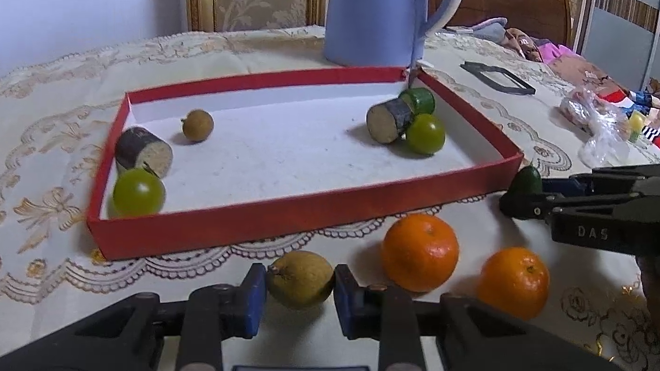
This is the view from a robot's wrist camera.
Which way should the small brown round fruit seen at (197, 125) slide to reach the nearer side edge of the photo, right or left?
Left.
Which side of the photo is the small brown round fruit seen at (197, 125) not on, left or right?
Right.
